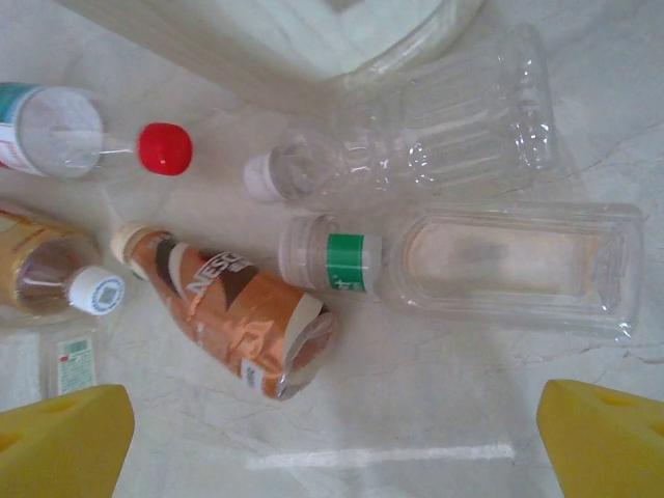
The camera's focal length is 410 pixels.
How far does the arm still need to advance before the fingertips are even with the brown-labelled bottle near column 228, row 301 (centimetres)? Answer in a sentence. The fingertips would draw level with the brown-labelled bottle near column 228, row 301 after a forward move of 11.3 centimetres.
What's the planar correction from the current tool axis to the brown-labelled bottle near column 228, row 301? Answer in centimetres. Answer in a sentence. The sideways and vertical offset from the gripper's axis to the brown-labelled bottle near column 228, row 301 is 5.4 centimetres left and 4.7 centimetres down.
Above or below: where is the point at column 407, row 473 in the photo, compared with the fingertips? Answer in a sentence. The point at column 407, row 473 appears below the fingertips in the photo.
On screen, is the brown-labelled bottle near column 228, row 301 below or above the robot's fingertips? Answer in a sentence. The brown-labelled bottle near column 228, row 301 appears above the robot's fingertips in the photo.
